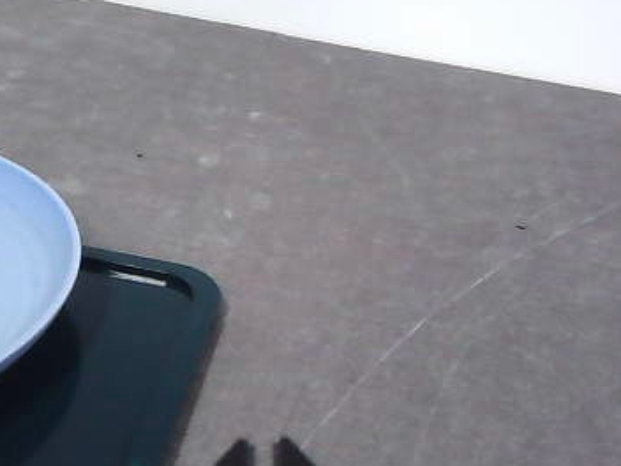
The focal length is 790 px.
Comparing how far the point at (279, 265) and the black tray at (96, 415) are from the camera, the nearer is the black tray at (96, 415).
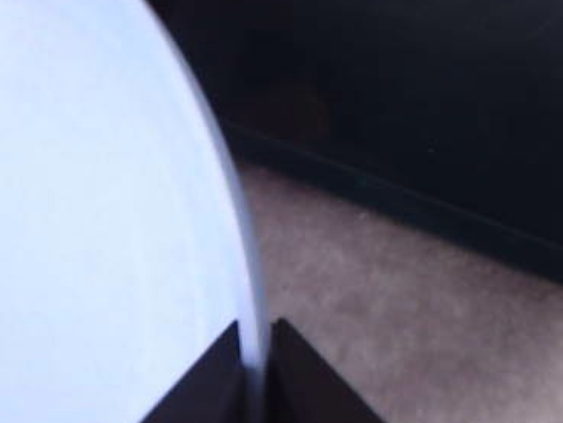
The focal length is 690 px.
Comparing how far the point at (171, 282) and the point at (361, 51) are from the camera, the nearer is the point at (171, 282).
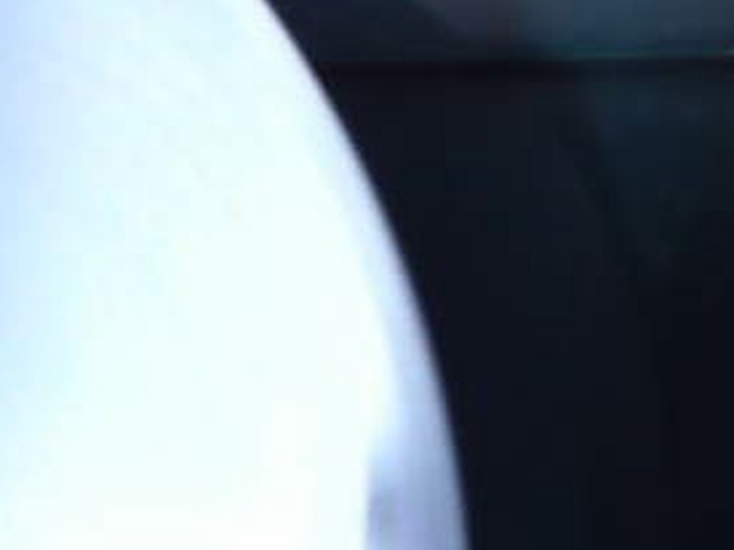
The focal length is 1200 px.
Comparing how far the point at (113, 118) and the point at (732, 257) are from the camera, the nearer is the point at (732, 257).
